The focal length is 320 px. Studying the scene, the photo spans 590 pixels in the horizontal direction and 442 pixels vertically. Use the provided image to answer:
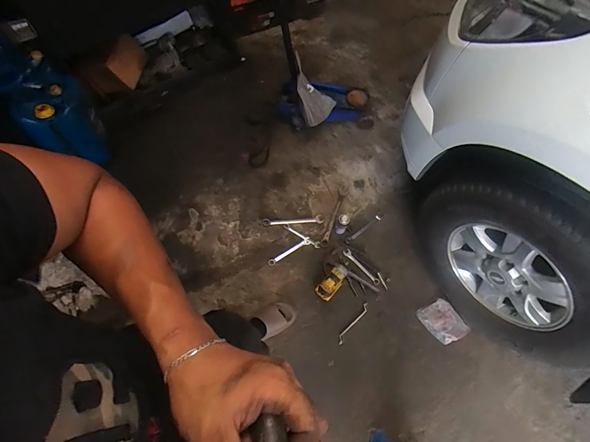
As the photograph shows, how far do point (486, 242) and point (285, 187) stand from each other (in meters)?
0.923

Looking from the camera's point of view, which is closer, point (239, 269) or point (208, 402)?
point (208, 402)

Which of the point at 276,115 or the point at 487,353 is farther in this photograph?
the point at 276,115

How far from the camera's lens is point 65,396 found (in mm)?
166

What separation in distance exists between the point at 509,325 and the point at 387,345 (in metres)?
0.463

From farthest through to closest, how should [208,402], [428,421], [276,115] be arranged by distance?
1. [276,115]
2. [428,421]
3. [208,402]

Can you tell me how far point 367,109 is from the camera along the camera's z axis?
1.820 m

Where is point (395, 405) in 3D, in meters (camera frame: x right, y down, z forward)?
(0.395, 0.726, 1.256)

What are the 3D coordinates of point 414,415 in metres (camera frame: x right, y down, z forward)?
(0.465, 0.758, 1.245)

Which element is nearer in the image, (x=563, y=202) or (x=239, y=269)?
(x=563, y=202)

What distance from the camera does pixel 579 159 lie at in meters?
0.769

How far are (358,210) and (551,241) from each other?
0.832 metres

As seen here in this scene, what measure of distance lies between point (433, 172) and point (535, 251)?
0.442m

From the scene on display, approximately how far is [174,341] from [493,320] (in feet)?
4.625

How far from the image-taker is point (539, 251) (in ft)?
3.113

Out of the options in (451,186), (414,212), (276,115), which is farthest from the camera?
(276,115)

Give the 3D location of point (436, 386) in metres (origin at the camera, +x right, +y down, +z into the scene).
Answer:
(0.568, 0.665, 1.281)

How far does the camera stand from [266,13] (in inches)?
82.88

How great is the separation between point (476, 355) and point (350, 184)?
0.947 metres

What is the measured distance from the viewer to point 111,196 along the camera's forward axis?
12.36 inches

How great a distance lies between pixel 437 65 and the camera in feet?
3.299

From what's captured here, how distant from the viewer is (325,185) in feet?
5.383

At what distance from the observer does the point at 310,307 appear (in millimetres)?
1408
